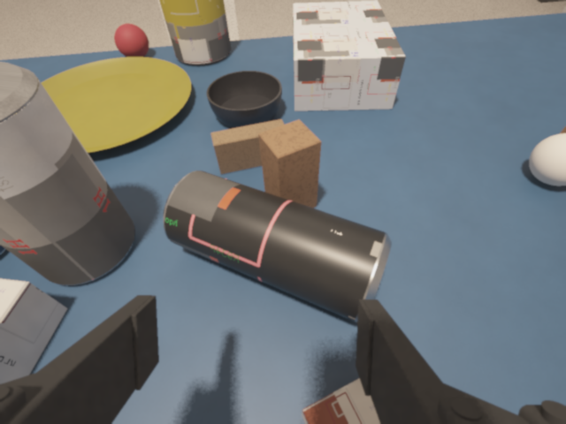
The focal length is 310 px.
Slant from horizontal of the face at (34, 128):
90°
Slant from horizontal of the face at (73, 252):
90°
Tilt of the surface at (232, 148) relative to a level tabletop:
90°
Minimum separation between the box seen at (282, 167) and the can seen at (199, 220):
0.005 m
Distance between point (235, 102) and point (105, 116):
0.137 m
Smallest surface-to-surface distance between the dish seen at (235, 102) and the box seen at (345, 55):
0.012 m
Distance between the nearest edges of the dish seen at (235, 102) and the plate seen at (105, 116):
0.026 m
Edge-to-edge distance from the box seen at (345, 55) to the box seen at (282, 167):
0.107 m
